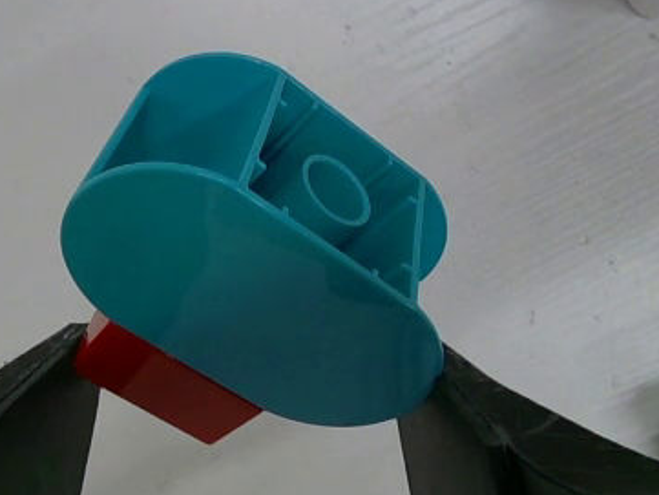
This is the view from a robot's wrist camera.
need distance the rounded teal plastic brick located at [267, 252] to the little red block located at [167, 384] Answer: 0.042 metres
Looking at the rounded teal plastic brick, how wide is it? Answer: 0.059 metres
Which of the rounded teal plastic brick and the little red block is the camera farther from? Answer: the little red block
